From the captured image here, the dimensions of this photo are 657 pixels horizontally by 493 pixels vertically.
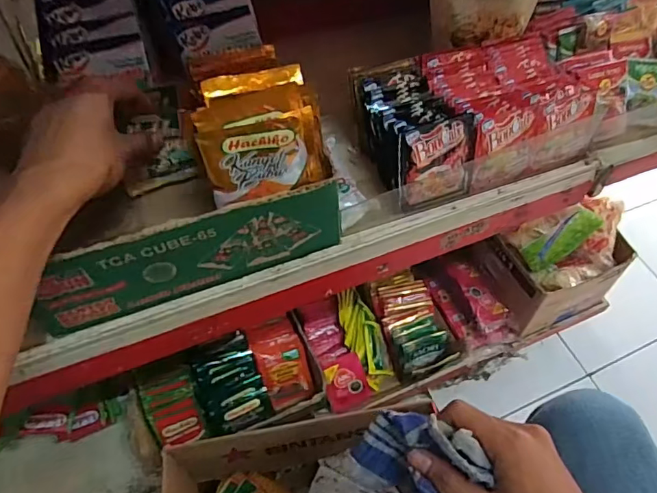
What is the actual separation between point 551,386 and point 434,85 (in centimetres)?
73.0

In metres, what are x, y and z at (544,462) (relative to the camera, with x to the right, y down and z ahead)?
(0.145, 0.144, 0.313)

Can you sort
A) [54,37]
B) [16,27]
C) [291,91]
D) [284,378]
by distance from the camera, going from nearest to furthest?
[291,91], [16,27], [54,37], [284,378]

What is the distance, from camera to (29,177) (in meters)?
0.318

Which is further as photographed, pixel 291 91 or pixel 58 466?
pixel 58 466

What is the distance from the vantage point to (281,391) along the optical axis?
79.9 cm

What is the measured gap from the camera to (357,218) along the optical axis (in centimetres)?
48.1

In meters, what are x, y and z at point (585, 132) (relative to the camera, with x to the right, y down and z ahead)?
(0.277, -0.123, 0.500)

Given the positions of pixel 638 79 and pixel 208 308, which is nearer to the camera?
pixel 208 308

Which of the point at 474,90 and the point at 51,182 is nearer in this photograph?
the point at 51,182

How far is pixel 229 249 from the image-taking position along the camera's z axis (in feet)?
1.370

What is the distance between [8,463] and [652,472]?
827 mm

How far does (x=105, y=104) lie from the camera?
1.280 ft

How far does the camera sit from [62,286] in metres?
0.385

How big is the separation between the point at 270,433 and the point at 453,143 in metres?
0.415

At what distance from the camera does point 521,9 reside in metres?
0.521

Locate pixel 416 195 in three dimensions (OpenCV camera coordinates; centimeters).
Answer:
(8.8, -5.0, 47.4)

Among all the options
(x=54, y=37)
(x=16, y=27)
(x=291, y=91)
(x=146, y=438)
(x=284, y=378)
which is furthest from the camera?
(x=284, y=378)

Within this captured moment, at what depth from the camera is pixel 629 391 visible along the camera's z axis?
1154 millimetres

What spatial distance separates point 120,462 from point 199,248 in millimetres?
533

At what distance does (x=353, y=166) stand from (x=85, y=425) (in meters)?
0.556

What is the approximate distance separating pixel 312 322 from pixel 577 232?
0.473 m

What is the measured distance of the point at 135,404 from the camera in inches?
28.86
